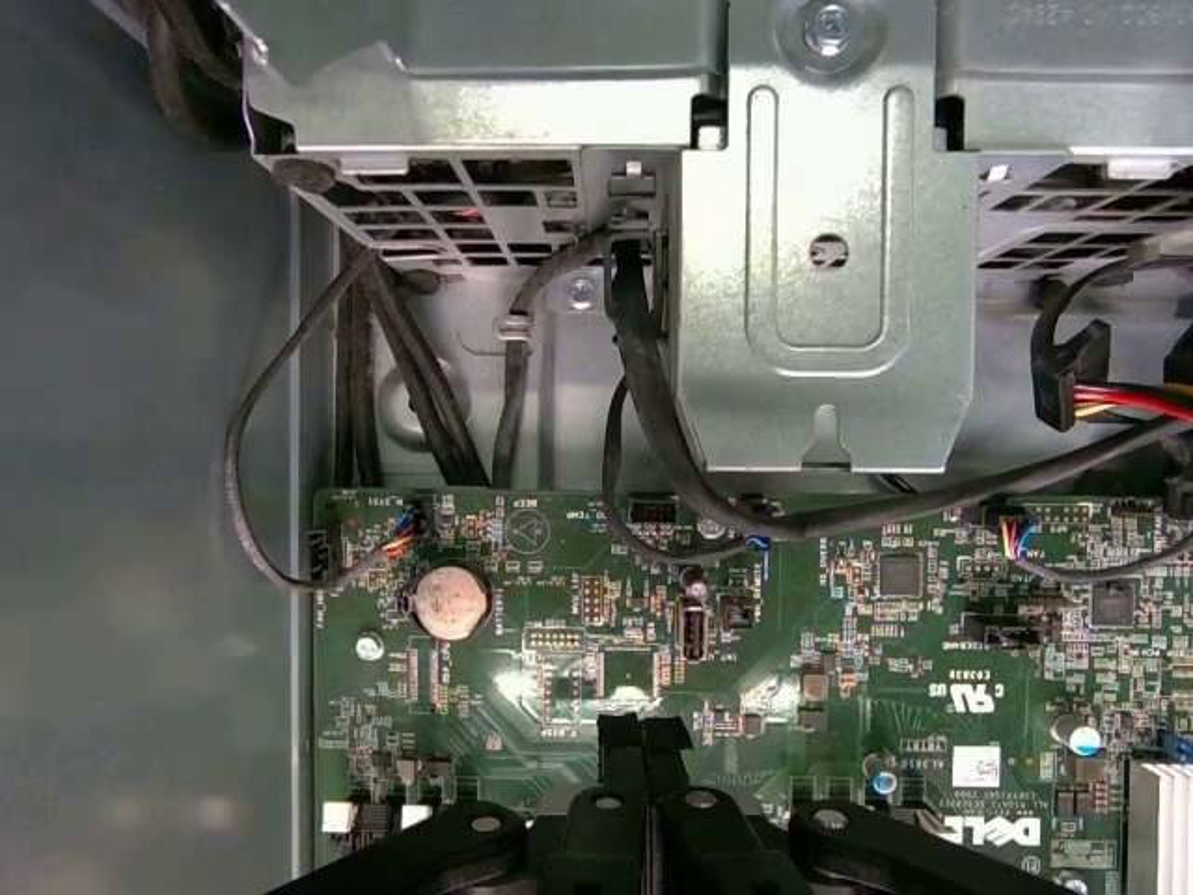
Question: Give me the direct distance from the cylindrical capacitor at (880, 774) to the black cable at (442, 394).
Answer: about 15.9 cm

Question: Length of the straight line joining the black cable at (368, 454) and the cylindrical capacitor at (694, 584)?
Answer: about 10.3 cm

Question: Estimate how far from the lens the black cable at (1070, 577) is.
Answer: about 18.7 cm

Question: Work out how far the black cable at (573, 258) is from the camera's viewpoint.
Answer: about 18.1 cm

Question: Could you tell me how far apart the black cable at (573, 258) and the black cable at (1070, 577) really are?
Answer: about 15.0 cm

